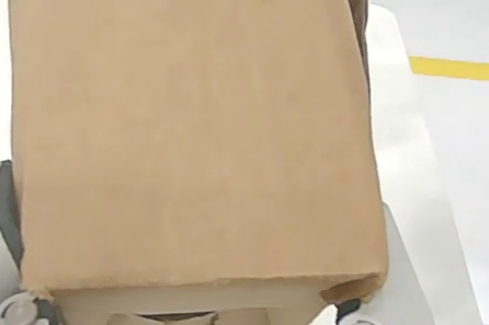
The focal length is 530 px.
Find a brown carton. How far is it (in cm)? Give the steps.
Pixel: (198, 192)
Endpoints: (13, 157), (369, 137)
Size in pixels = √((369 - 13)² + (157 - 137)²) = 357 px
Real size ≈ 7.1 cm
Depth = focal length · real size / size in pixels = 530 · 7.1 / 357 = 10.5 cm
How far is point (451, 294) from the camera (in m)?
0.376
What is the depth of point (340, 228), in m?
0.101
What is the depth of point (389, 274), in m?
0.109
